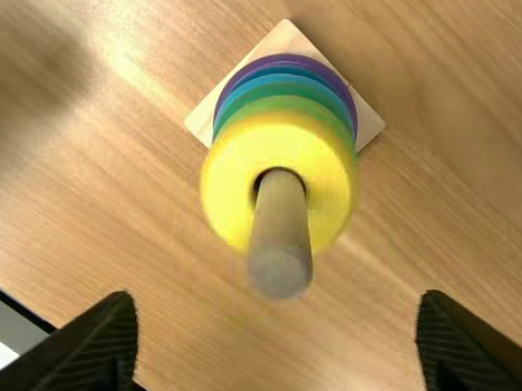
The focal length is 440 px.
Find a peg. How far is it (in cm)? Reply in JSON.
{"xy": [281, 240], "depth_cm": 9.1}
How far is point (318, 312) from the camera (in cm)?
30.1
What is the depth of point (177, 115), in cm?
26.7
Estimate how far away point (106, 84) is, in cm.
26.2
